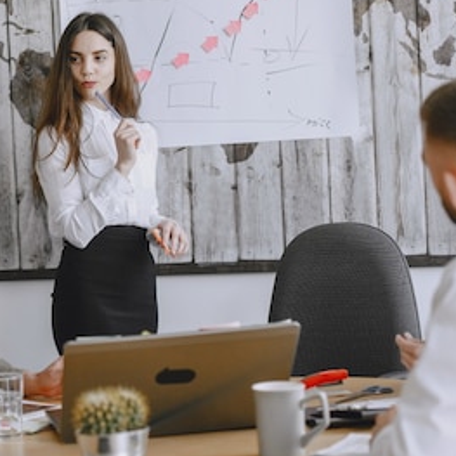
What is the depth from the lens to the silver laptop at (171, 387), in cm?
199.8
